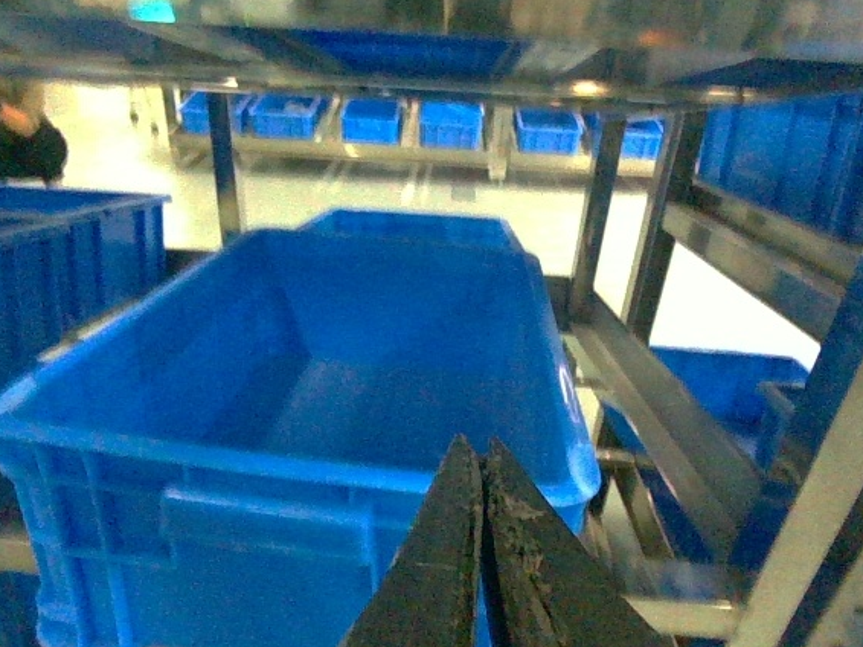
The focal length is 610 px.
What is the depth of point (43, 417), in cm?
35.2
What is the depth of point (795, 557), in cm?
42.4
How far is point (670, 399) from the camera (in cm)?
73.6
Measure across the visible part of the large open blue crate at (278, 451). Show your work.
True span ≈ 34.0 cm
Edge pixels: (26, 525), (568, 368)
Apparent span = √((568 − 26)² + (525 − 368)²) = 564 px
